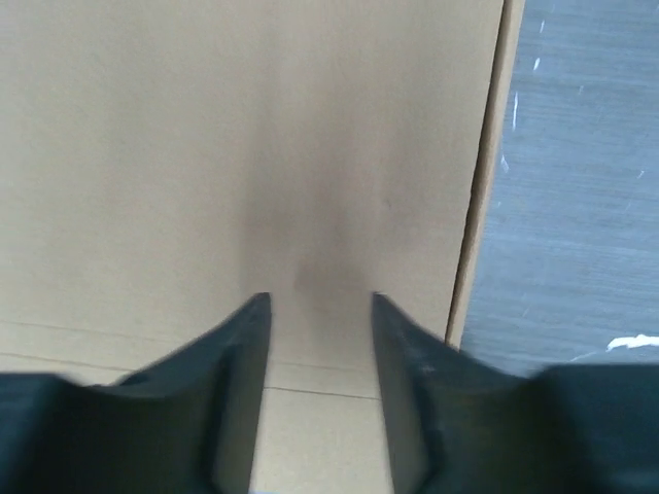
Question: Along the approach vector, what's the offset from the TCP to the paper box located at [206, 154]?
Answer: Around 0.089 meters to go.

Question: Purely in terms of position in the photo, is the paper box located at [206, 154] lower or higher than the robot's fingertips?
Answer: In the photo, the paper box located at [206, 154] appears higher than the robot's fingertips.

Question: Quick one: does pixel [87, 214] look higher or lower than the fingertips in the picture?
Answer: Pixel [87, 214] is higher in the picture.

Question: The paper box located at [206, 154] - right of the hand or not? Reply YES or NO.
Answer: NO

